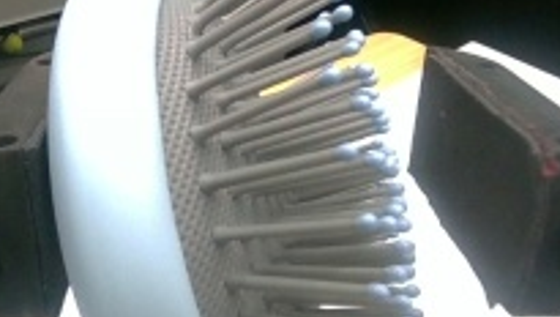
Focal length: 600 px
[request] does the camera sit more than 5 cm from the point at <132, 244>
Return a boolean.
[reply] True
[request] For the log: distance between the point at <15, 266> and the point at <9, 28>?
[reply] 203.7 cm.
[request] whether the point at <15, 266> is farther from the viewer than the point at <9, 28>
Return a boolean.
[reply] False
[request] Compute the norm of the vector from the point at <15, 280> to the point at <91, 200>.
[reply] 1.9 cm.
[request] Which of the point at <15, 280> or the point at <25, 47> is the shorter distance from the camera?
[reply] The point at <15, 280>.
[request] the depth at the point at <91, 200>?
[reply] 7.4 cm.
